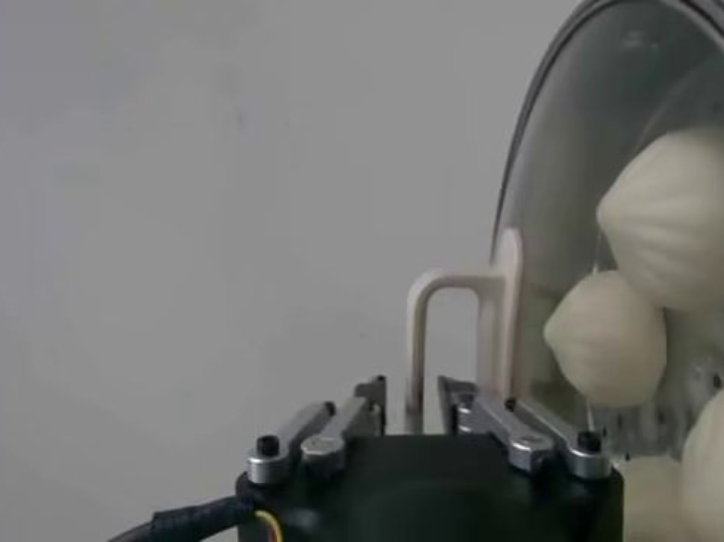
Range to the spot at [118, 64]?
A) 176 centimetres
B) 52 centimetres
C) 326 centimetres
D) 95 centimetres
B
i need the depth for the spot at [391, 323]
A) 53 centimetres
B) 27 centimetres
A
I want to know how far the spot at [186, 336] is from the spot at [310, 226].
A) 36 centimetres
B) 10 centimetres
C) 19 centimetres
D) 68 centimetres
C
